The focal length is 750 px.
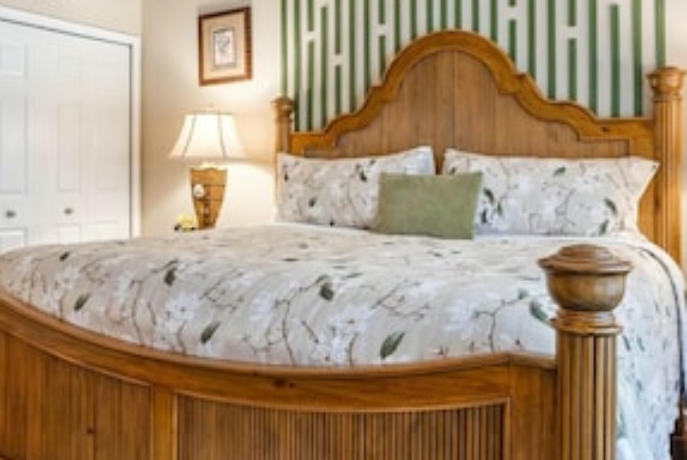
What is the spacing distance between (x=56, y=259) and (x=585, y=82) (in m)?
2.49

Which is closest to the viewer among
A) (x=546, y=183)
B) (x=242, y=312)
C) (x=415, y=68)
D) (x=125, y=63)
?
(x=242, y=312)

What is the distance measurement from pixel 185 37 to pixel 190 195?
101 cm

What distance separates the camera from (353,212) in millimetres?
3482

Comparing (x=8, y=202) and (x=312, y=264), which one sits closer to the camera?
(x=312, y=264)

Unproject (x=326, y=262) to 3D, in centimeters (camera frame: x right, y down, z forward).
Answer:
(-5, 8, 202)

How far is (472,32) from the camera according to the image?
12.2 ft

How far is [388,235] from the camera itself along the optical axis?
121 inches

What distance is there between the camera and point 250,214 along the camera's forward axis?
4495mm

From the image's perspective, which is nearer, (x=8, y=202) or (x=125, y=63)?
(x=8, y=202)

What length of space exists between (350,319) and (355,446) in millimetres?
254

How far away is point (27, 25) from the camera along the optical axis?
13.1 ft

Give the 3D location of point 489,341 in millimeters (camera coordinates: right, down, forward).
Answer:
(266, 205, 1476)

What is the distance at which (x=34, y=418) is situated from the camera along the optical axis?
210cm

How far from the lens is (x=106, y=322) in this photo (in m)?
1.93

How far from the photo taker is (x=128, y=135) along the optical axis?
477cm

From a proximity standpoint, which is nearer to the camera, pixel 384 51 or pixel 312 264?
pixel 312 264

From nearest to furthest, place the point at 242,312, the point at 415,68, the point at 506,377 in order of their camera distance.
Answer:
the point at 506,377 → the point at 242,312 → the point at 415,68

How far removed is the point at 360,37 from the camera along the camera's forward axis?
4062mm

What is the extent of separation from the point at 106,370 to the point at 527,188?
1984mm

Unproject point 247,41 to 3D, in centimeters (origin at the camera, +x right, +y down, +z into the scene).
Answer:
(-58, -113, 442)

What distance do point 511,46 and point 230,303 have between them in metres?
2.42

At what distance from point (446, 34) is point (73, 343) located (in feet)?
8.19
